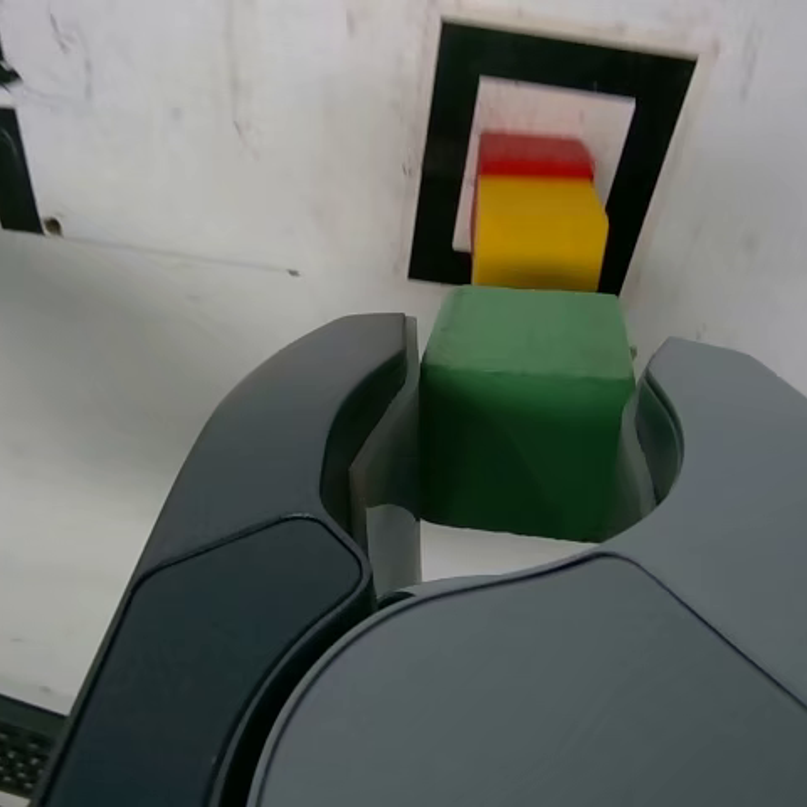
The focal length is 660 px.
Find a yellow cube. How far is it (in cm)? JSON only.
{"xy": [540, 234], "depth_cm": 19.2}
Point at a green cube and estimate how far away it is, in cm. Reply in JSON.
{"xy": [528, 382], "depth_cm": 11.0}
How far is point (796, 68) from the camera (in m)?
0.242
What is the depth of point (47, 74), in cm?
26.0
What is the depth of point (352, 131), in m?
0.266
